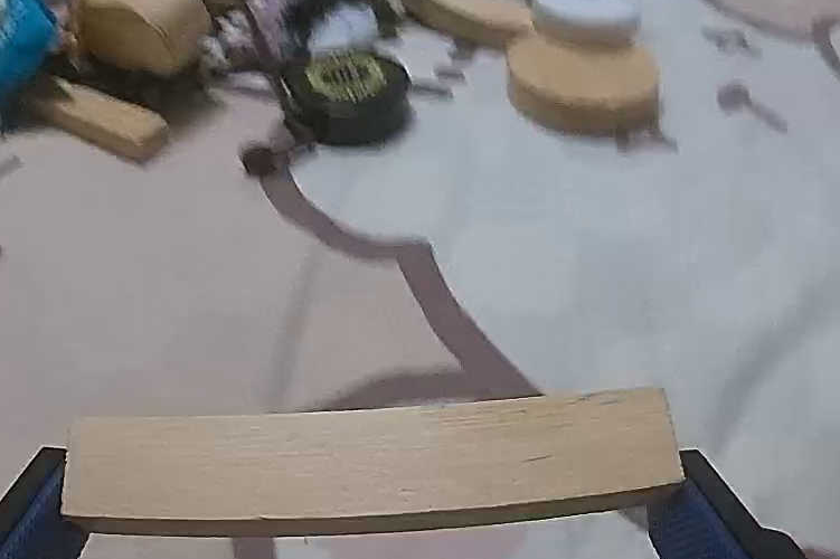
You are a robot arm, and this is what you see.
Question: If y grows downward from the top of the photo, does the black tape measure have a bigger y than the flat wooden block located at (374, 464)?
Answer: no

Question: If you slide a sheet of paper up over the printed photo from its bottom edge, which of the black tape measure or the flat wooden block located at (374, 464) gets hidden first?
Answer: the flat wooden block

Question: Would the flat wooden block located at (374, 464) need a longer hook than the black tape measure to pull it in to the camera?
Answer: no

